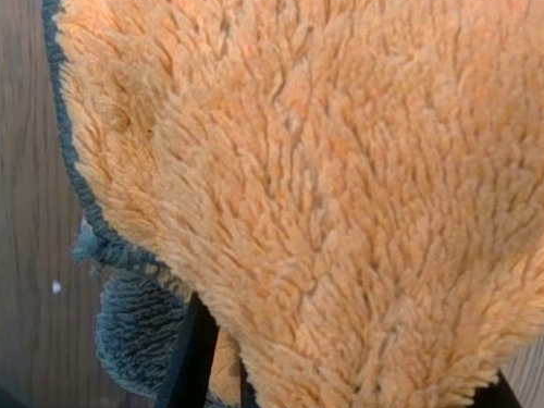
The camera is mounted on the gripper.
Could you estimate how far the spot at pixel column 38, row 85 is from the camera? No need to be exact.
Approximately 44 cm.
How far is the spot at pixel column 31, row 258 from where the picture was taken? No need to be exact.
Approximately 49 cm.
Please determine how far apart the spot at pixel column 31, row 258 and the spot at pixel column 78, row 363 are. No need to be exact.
Approximately 9 cm.
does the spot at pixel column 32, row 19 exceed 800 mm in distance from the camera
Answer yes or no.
No.
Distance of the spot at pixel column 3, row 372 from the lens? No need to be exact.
Approximately 52 cm.
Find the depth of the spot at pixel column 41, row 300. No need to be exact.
Approximately 50 cm.
